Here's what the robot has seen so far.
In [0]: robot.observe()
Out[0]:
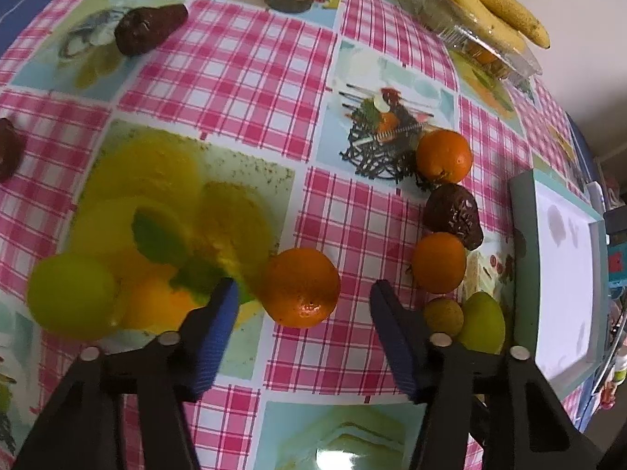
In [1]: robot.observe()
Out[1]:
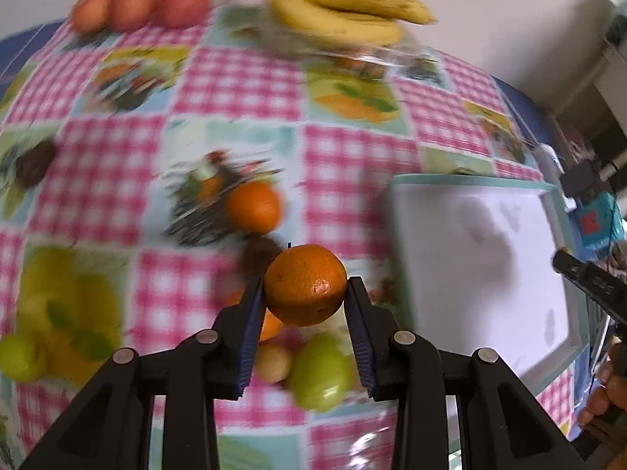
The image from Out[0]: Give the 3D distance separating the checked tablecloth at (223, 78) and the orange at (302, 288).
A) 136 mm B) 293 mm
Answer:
A
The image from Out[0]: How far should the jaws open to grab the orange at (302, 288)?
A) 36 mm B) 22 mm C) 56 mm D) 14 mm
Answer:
A
